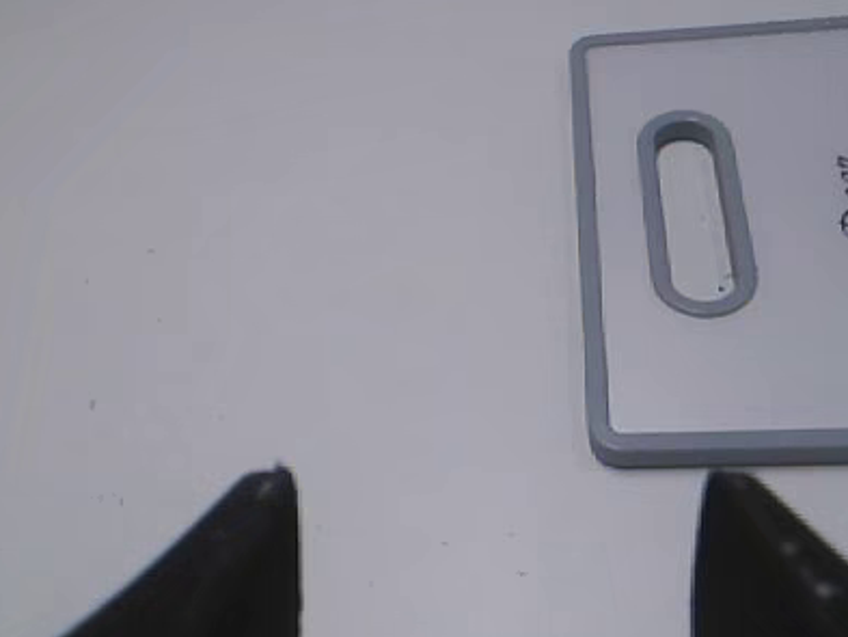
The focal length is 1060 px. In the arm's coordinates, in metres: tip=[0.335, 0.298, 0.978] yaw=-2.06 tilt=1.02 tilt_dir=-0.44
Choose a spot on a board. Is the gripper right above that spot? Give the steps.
Board: pixel (795, 432)
Where the gripper would land: below the picture
Offset right in the picture ≈ 0.090 m
Offset up in the picture ≈ 0.132 m
Picture right, in the arm's axes = (cos(yaw), sin(yaw)) = (cos(-2.06), sin(-2.06)) = (-0.470, -0.883)
Picture up, in the arm's axes = (-sin(yaw), cos(yaw)) = (0.883, -0.470)
Move = offset right · picture right + offset up · picture up = 0.090 · (-0.470, -0.883) + 0.132 · (0.883, -0.470) = (0.074, -0.142) m
New position = tip + move = (0.335, 0.298) + (0.074, -0.142) = (0.409, 0.156) m
Distance to move = √(0.074² + (-0.142)²) = 0.160 m
Lined up (within 0.02 m)? 0.160 ≥ 0.02, so no
